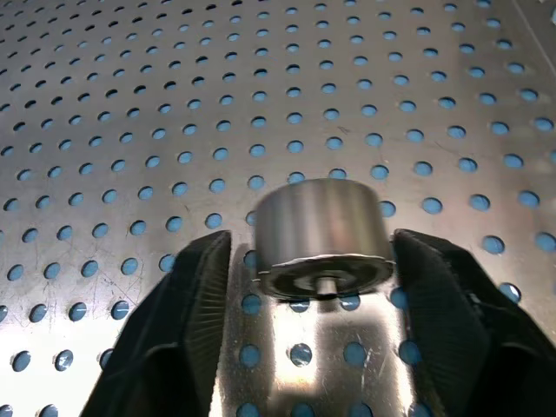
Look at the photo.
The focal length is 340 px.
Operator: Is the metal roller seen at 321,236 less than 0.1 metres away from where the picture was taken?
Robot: yes
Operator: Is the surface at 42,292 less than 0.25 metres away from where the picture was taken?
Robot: yes
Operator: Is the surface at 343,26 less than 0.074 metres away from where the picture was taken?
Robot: no
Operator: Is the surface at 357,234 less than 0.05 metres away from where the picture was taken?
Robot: no
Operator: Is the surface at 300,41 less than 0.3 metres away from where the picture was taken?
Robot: yes
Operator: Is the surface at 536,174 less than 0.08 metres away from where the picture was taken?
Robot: no
